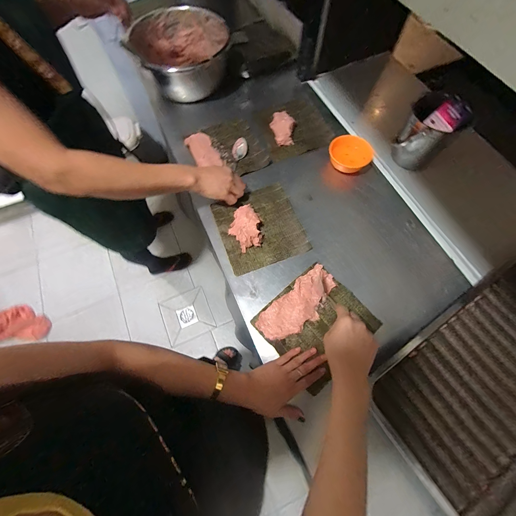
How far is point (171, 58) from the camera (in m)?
0.67
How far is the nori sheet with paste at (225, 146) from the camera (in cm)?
67.8
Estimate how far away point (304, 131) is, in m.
0.69
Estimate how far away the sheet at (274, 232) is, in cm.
57.7
